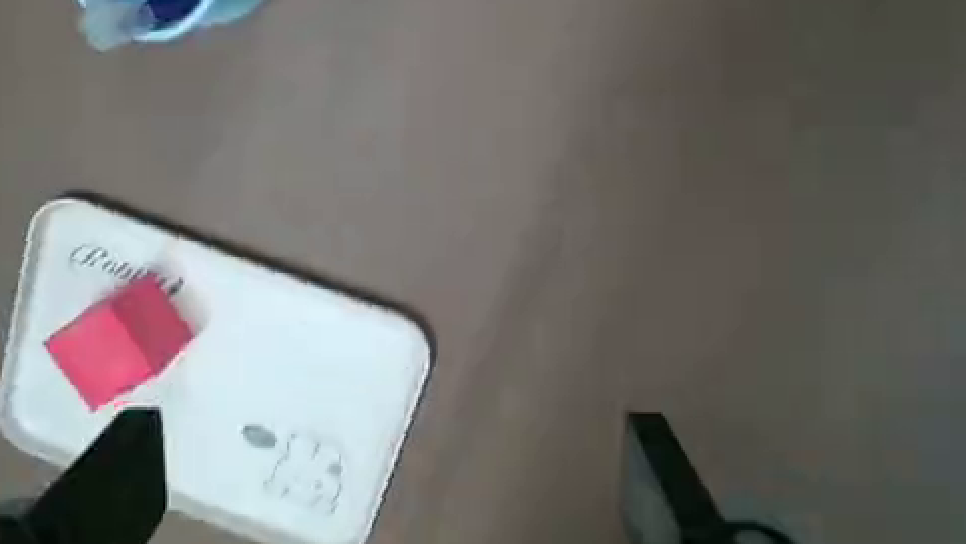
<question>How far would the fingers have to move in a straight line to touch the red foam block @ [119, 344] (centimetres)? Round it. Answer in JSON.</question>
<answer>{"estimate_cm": 42}</answer>
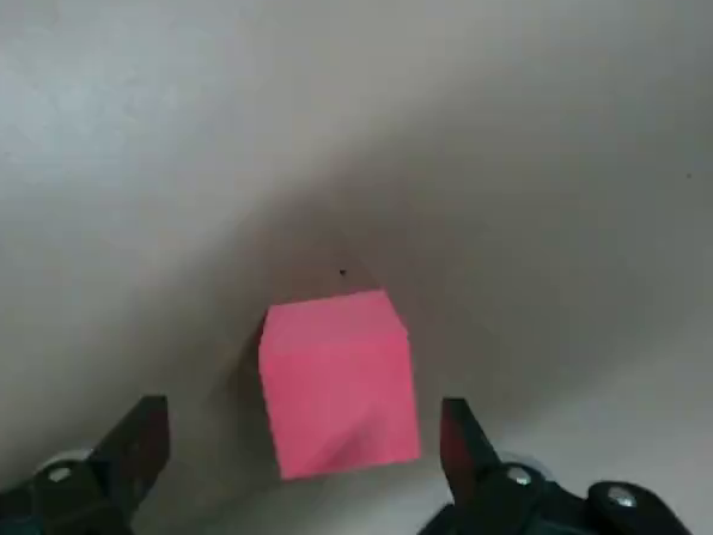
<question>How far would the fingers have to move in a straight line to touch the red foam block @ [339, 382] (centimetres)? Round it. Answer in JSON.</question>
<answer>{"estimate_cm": 3}</answer>
